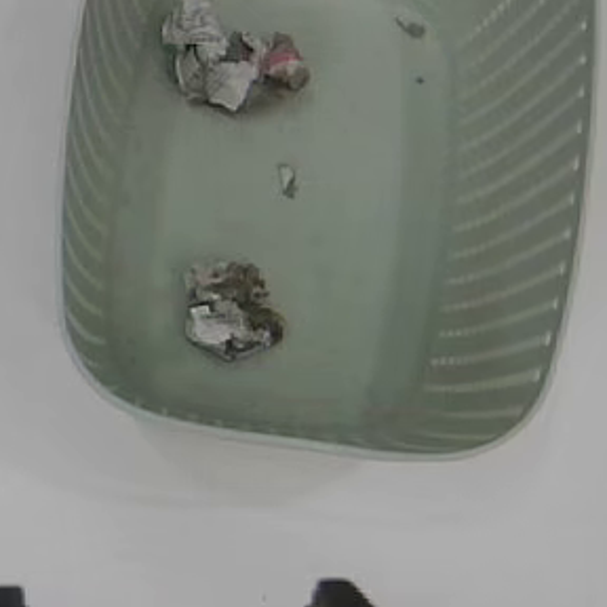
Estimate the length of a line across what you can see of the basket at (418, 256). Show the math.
Actual span ≈ 15.8 cm
Opposite edges: (66, 192), (582, 192)
Span in the image = 582 − 66 = 516 px
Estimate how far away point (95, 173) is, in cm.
34.8
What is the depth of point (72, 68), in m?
0.305
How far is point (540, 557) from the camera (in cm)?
39.1
